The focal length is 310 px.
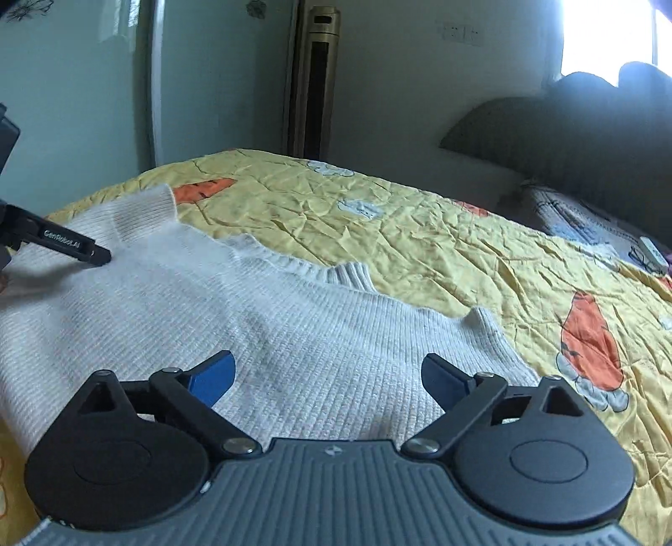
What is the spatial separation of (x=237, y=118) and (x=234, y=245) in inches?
40.96

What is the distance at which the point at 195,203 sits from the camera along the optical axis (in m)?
0.421

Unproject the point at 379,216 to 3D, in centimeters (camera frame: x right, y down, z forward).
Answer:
(6.7, -9.2, 43.6)

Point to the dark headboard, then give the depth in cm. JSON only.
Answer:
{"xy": [567, 130], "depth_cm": 88.7}

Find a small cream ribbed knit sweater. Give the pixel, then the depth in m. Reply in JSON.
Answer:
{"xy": [269, 332], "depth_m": 0.202}

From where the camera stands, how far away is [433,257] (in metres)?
0.350

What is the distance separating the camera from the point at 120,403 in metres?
0.062

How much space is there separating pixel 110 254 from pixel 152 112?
0.753 m

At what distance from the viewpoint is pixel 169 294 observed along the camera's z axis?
218mm

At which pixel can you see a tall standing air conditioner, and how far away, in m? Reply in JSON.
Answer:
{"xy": [313, 84], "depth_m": 1.072}

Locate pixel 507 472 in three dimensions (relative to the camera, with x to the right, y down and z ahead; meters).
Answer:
(0.033, 0.036, 0.044)

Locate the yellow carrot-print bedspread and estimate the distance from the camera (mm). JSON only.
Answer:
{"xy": [441, 252], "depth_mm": 360}

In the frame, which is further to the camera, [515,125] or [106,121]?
[515,125]

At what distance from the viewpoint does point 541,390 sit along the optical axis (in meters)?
0.074

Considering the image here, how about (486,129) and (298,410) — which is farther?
(486,129)

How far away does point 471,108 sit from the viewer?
3.463 ft

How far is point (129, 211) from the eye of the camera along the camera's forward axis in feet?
0.902

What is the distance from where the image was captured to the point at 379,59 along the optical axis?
1.094 metres

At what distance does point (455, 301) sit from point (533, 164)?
1148mm

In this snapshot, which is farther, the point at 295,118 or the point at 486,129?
the point at 295,118

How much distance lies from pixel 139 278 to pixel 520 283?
0.402 m
